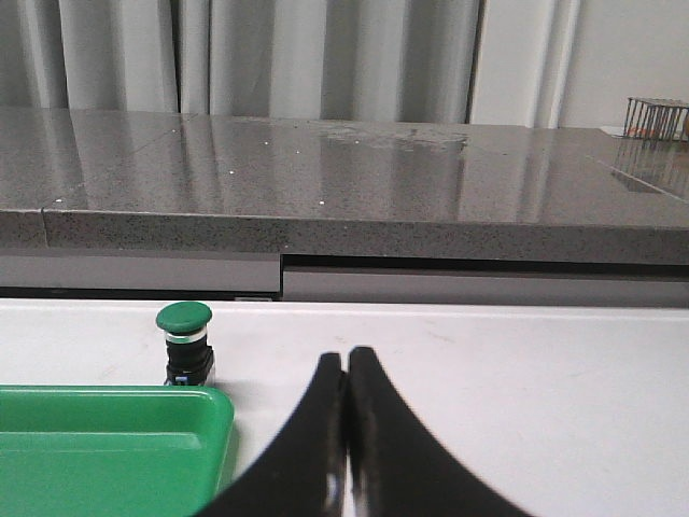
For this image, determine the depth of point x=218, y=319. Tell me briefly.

The depth is 53 centimeters.

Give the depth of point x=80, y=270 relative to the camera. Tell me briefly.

Somewhere near 56 centimeters.

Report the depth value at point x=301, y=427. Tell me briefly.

About 8 centimeters.

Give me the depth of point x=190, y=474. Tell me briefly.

Point x=190, y=474 sits about 35 centimeters away.

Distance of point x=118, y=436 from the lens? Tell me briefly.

Maybe 38 centimeters.

